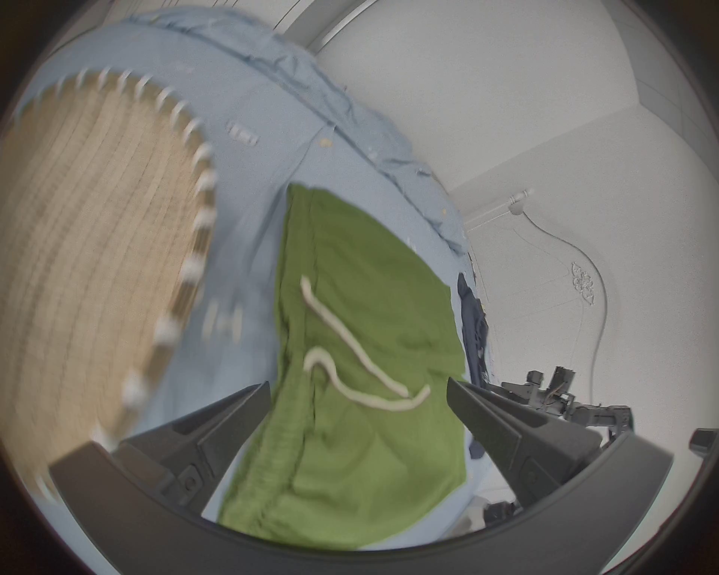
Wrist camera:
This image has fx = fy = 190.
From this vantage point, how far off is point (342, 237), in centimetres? about 23.3 centimetres
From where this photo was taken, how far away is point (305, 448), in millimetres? about 109 millimetres
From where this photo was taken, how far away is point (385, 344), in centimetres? about 22.6 centimetres
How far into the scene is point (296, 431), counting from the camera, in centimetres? about 10.7 centimetres
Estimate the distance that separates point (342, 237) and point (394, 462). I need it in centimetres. about 26.7 centimetres
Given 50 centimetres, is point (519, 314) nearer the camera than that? no
